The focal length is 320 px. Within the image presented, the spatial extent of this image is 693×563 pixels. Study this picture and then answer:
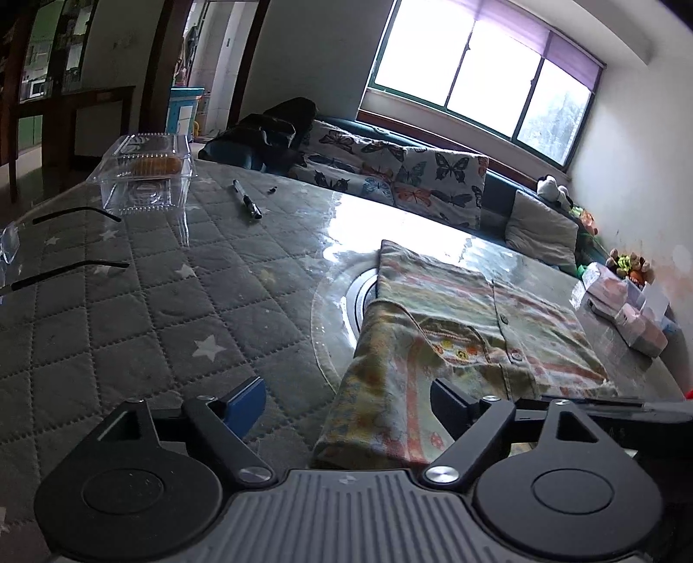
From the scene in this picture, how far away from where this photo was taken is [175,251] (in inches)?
11.52

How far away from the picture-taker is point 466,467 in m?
0.064

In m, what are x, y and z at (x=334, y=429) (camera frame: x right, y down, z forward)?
(-0.008, 0.066, 0.162)

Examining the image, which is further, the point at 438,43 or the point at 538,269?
the point at 438,43

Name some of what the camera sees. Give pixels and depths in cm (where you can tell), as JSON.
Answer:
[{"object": "clear box", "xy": [143, 173]}, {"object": "table", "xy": [151, 303], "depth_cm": 22.9}, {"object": "shirt", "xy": [455, 338], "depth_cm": 30.3}]

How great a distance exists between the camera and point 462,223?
1.848 m

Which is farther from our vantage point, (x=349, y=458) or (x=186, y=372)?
(x=186, y=372)

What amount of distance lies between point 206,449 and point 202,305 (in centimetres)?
19.6

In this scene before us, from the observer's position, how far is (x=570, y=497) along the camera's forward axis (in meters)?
0.045

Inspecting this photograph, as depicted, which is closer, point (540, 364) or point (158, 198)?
point (540, 364)

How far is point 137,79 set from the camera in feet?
5.148

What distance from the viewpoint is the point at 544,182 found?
1.943 m

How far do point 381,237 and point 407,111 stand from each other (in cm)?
238.3

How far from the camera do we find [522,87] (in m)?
2.109

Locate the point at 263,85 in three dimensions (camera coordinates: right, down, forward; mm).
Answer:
(-553, -1423, 1696)

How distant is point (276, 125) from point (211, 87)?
116.72 inches

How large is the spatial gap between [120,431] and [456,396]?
118 mm

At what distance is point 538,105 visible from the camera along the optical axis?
7.131ft
